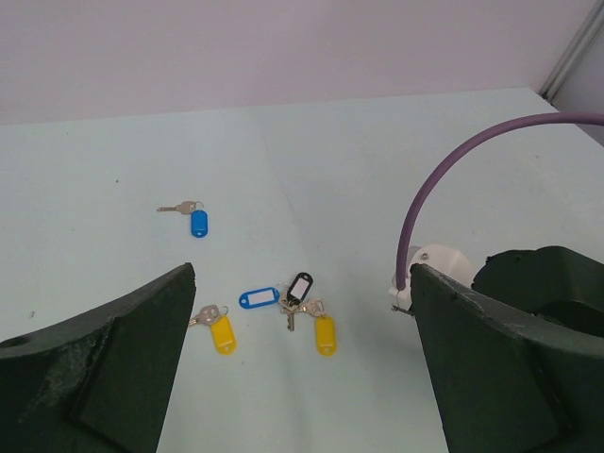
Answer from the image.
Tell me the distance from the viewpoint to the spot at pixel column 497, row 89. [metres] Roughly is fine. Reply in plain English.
The spot at pixel column 497, row 89 appears at a camera distance of 0.86 m.
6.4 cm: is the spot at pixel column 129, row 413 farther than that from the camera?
yep
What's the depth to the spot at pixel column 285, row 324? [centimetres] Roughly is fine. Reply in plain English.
The spot at pixel column 285, row 324 lies at roughly 42 cm from the camera.
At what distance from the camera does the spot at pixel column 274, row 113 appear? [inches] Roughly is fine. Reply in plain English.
The spot at pixel column 274, row 113 lies at roughly 27 in from the camera.
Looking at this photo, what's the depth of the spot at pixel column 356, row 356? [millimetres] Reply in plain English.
The camera sees the spot at pixel column 356, row 356 at a depth of 409 mm.
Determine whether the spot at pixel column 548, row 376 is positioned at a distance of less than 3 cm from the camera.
nope
